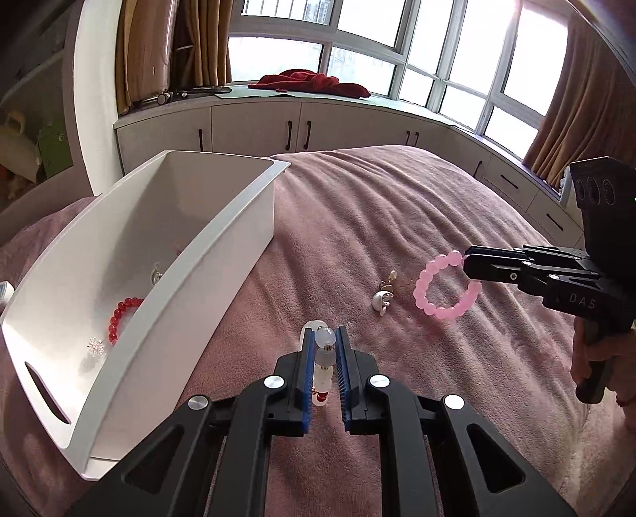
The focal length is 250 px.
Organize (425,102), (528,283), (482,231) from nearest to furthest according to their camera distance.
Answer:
(528,283) → (482,231) → (425,102)

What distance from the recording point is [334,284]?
252mm

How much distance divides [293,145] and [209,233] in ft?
3.046

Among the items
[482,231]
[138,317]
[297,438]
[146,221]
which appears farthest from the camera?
[482,231]

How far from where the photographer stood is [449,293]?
0.830 ft

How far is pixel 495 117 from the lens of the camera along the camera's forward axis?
4.343 ft

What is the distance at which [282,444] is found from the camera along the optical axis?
0.142 meters

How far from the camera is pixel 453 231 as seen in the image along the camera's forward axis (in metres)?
0.328

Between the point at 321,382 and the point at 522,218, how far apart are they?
0.583m

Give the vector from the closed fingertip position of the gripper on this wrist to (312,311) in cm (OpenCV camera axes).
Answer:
(-0.7, 0.0, 9.8)

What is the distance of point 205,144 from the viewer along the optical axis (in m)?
0.730

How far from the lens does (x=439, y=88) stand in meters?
1.583

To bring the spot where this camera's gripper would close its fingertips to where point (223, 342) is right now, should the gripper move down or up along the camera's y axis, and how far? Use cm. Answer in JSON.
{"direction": "down", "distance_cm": 2.4}

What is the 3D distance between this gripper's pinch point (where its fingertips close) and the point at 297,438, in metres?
0.087

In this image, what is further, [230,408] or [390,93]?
[390,93]

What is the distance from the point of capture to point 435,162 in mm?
513

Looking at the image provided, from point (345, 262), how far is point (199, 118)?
78.3cm

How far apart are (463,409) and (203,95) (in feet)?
3.821

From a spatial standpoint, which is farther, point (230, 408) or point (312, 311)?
point (312, 311)

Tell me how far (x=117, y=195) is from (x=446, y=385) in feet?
1.245

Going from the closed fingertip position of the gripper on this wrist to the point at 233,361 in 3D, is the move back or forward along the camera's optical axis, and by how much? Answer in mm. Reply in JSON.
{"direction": "forward", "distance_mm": 54}

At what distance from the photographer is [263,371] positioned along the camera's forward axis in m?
0.181

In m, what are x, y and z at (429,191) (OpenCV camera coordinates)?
(0.201, -0.152, 0.399)

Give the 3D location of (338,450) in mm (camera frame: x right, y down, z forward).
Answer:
(13, 127, 143)

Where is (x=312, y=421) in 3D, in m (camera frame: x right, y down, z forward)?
(-0.006, 0.109, 0.158)

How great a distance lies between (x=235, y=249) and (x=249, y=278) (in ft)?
0.198
